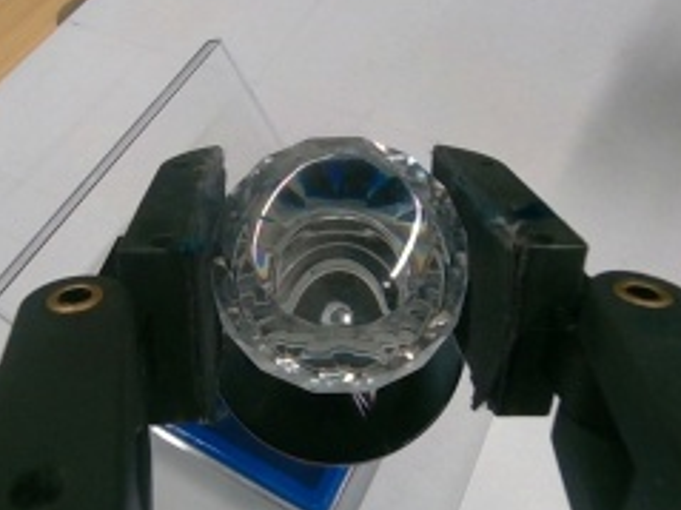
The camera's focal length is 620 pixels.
Question: How distant is the spot at (x=480, y=448) from the spot at (x=314, y=9)? Measure in m. Just the number.
Answer: 0.286

Question: How distant is the spot at (x=149, y=326) from the spot at (x=286, y=403)? Measure in m. Just the number.
Answer: 0.033

Question: How distant is the spot at (x=508, y=272) from the spot at (x=323, y=374)? Measure in m. Just the number.
Answer: 0.029

